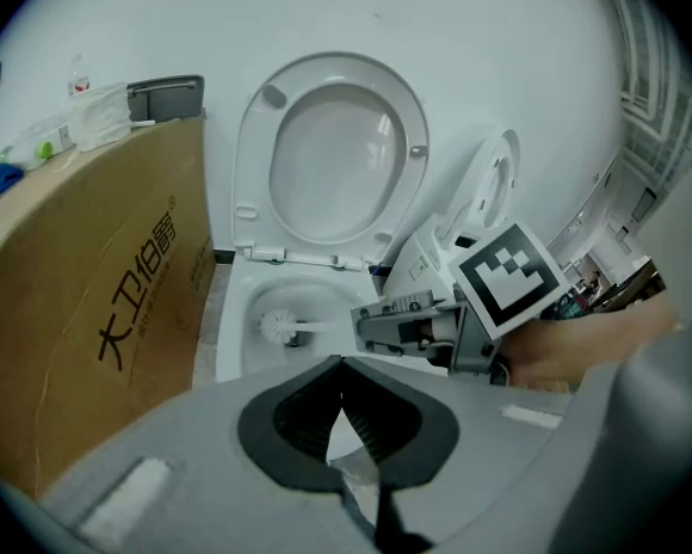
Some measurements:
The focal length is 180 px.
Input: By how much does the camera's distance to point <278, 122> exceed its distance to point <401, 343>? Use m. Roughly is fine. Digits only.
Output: 0.03
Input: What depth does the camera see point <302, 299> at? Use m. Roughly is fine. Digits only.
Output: 0.48
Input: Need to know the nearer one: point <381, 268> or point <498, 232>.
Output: point <498, 232>
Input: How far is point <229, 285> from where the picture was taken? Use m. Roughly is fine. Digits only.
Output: 0.33
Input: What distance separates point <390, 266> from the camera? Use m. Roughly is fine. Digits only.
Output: 1.04
